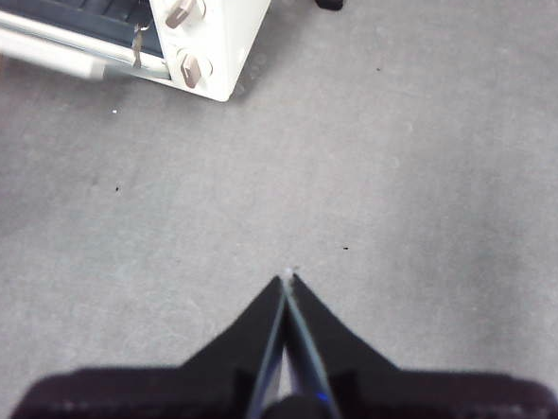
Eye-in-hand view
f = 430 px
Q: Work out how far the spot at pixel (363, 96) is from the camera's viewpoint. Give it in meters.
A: 0.527
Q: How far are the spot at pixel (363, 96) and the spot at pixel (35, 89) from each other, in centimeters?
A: 38.3
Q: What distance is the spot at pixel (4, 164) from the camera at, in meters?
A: 0.453
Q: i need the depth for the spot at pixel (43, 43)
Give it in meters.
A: 0.467
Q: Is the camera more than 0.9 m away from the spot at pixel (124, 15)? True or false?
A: false
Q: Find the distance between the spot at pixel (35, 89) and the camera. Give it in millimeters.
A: 490
